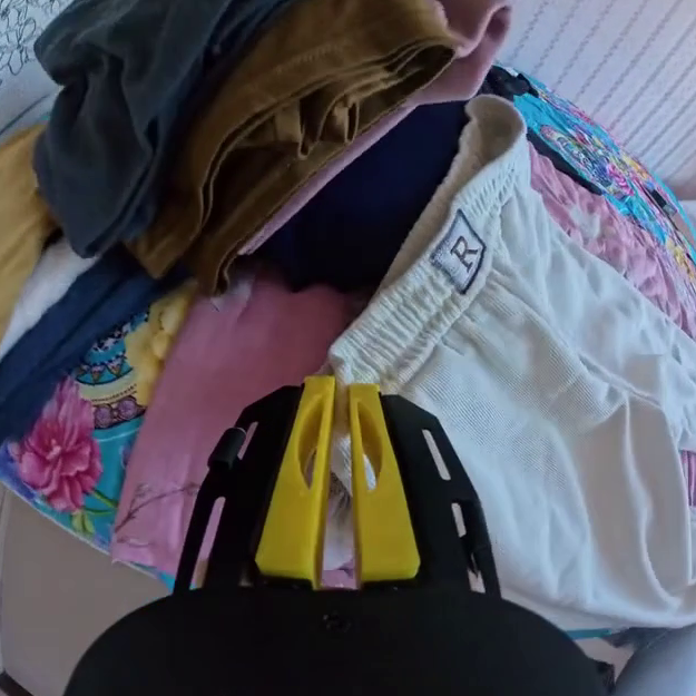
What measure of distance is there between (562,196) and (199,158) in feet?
2.27

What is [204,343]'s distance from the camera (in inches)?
10.00

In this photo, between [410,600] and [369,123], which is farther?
[369,123]

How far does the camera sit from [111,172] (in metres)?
0.14

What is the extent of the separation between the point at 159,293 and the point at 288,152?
19.7 cm

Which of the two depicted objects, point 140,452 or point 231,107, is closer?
point 231,107

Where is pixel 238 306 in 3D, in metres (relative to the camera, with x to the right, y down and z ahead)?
(-0.097, -0.038, 0.270)

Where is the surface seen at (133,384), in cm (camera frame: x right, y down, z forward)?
(-18.9, 2.9, 23.7)

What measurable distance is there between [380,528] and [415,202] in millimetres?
225

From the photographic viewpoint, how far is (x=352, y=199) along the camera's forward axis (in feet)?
0.73

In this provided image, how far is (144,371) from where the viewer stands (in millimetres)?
243

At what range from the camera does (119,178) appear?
5.79 inches

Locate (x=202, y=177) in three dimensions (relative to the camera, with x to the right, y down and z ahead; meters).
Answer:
(-0.080, -0.095, 0.150)

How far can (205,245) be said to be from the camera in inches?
8.04

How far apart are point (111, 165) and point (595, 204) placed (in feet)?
2.92

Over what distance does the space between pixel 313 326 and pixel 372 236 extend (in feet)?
0.30

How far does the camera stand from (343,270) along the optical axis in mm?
271

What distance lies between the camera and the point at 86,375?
0.23 meters

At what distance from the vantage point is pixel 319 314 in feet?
0.92

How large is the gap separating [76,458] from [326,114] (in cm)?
32.2

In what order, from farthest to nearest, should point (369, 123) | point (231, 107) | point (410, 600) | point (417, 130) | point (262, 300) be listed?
point (262, 300), point (417, 130), point (369, 123), point (231, 107), point (410, 600)

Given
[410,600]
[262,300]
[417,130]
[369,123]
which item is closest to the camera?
[410,600]
